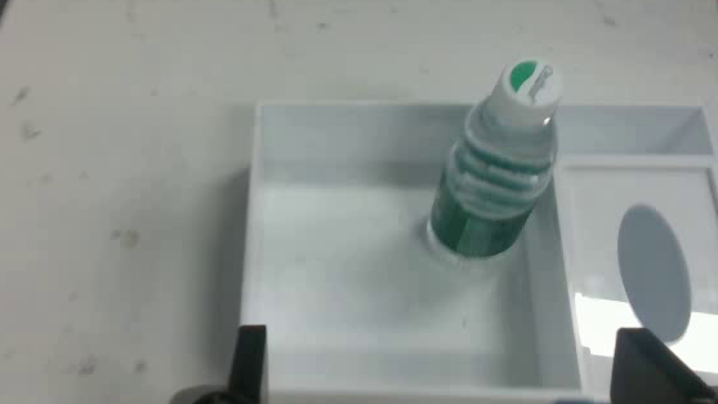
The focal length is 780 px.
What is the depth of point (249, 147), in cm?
59.1
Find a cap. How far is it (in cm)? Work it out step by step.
Location: (527, 93)
Edges: (510, 126), (544, 61)
Size in the image = √((544 - 510)² + (126 - 61)²) = 73 px
Actual size ≈ 3.8 cm
Distance = focal length × actual size / size in the image = 780 × 3.8 / 73 = 40.6 cm
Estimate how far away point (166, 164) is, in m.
0.584
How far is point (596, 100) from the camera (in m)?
0.602
